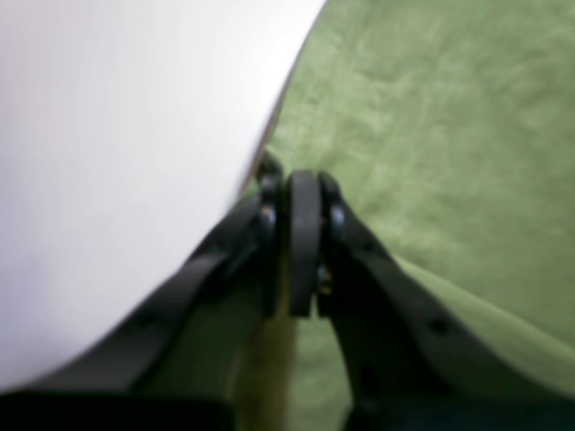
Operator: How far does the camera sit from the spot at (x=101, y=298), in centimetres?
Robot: 14.7
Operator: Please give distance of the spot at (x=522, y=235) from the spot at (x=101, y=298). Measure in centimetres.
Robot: 19.3
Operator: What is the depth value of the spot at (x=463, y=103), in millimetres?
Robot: 158
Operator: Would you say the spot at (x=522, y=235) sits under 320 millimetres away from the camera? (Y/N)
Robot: Y
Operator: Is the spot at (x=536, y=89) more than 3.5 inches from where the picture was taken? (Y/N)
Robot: Y
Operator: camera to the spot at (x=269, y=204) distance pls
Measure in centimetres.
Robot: 10.4
